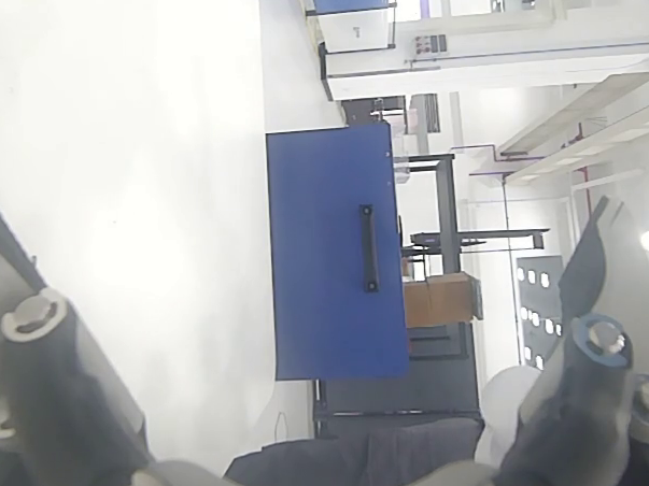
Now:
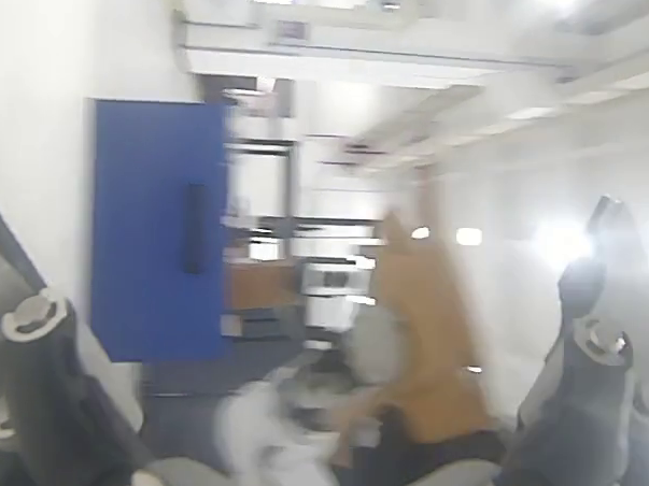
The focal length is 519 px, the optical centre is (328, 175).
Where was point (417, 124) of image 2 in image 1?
[576, 122]
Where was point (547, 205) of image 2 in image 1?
out of view
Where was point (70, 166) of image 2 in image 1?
[251, 197]
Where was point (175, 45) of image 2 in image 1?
[323, 76]
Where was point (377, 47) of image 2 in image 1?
[521, 48]
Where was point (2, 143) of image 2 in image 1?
[201, 181]
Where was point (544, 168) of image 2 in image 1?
out of view
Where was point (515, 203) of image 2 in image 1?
out of view
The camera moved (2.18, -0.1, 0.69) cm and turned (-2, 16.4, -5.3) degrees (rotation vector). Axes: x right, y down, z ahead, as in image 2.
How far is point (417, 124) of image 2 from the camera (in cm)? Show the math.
Same point in image 1: (576, 122)
Lens distortion: small
Without the rotation = (576, 122) rotated by (2, -16.4, 5.3) degrees = (416, 124)
Disparity in x = 416 - 417 = -1 px, too small to triangulate
Depth by eye: about 886.7 cm
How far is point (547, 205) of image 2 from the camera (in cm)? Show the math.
Same point in image 1: out of view, so can't triangulate
Depth by eye: about 712.6 cm
